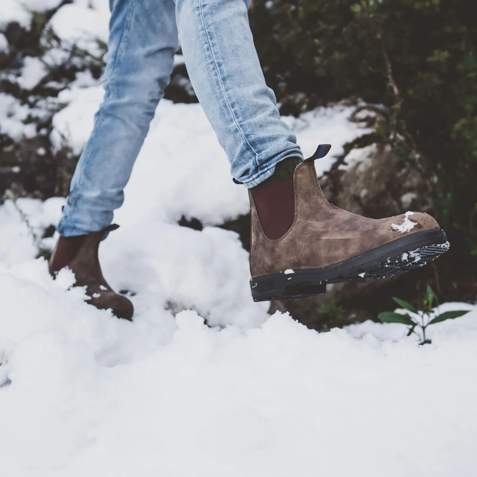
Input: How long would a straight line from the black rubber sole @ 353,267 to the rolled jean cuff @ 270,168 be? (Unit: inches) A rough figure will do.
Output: 7
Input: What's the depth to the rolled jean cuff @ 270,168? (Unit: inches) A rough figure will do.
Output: 38
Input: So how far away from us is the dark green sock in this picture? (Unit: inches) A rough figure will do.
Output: 39
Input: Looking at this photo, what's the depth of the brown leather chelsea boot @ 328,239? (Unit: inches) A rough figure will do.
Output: 39
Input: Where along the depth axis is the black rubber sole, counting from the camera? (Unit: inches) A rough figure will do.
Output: 37
